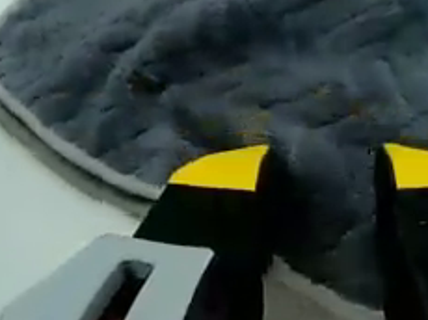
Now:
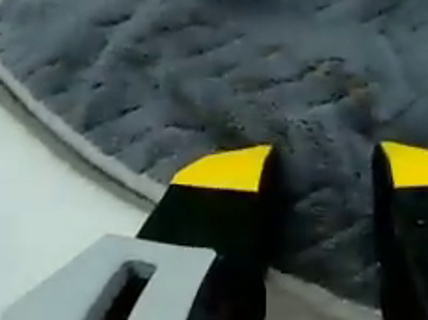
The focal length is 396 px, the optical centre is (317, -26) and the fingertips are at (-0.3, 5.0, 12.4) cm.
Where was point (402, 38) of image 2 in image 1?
[401, 61]
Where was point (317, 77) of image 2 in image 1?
[318, 98]
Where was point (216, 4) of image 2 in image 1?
[220, 26]
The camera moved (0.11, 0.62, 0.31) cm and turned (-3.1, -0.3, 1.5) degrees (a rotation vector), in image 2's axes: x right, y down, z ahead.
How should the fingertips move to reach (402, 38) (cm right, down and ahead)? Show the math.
In image 1: (401, 61)
Lens distortion: too large to triangulate
Depth ~ 15.3 cm
Right of the camera = (x - centre x) * depth / focal length = (402 - 317) * 15.3 / 396 = 3.3 cm
Down from the camera = (y - centre y) * depth / focal length = (38 - (-26)) * 15.3 / 396 = 2.5 cm
Offset = (right, down, depth) - fingertips = (3.3, 2.5, 15.3) - (-0.3, 5.0, 12.4) = (3.6, -2.5, 2.9) cm
If I closed now, would that point be between the fingertips? no
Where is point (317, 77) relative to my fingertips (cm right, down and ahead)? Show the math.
In image 1: (318, 98)
Lens distortion: too large to triangulate
Depth ~ 13.8 cm
Right of the camera = (x - centre x) * depth / focal length = (317 - 317) * 13.8 / 396 = 0.0 cm
Down from the camera = (y - centre y) * depth / focal length = (77 - (-26)) * 13.8 / 396 = 3.6 cm
Offset = (right, down, depth) - fingertips = (0.0, 3.6, 13.8) - (-0.3, 5.0, 12.4) = (0.3, -1.4, 1.4) cm
If I closed now, would that point be between the fingertips? maybe
